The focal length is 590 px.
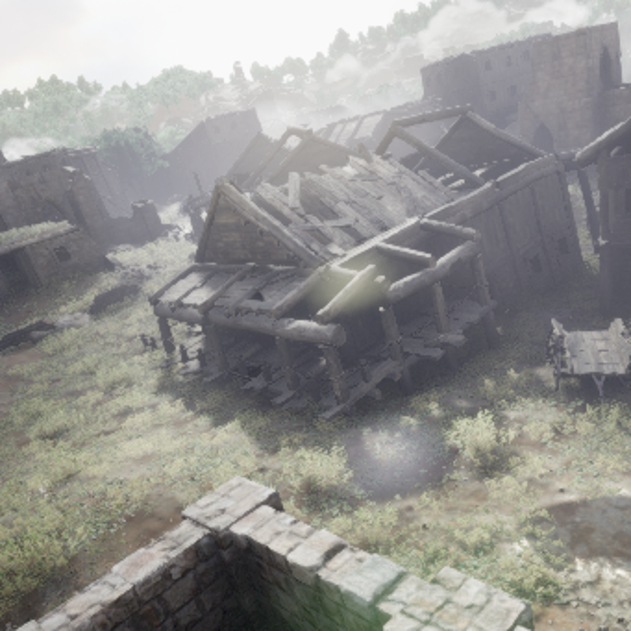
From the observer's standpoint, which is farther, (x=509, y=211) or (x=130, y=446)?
(x=509, y=211)

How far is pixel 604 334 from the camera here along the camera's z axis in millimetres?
18087

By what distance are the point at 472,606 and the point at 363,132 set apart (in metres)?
51.8

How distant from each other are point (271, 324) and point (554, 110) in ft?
121

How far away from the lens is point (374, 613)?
24.4ft

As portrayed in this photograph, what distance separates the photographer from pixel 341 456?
48.1 feet

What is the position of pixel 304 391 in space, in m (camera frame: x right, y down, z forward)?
(-0.28, 2.45, 18.74)

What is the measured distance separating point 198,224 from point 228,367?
24.8m

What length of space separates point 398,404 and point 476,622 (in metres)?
10.7

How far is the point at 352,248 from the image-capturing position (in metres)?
20.7

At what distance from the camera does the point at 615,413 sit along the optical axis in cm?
1478

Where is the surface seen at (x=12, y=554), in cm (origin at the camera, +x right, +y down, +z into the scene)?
(-622, 498, 1255)

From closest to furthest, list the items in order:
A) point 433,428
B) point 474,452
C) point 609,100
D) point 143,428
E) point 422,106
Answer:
point 474,452, point 433,428, point 143,428, point 609,100, point 422,106

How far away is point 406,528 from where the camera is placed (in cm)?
1227

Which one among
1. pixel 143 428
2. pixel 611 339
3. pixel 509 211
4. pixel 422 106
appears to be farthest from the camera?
pixel 422 106

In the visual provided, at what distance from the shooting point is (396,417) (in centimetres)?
1619

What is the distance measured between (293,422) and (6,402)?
1341 centimetres

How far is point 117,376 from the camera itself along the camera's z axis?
24362 mm

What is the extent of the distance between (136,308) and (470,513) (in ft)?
79.7

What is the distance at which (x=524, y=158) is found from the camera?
27.6 metres

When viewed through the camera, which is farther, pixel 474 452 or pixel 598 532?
pixel 474 452

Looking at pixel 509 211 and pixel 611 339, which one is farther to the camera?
pixel 509 211

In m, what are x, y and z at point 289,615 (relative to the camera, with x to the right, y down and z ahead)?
(-0.41, 5.00, 9.58)
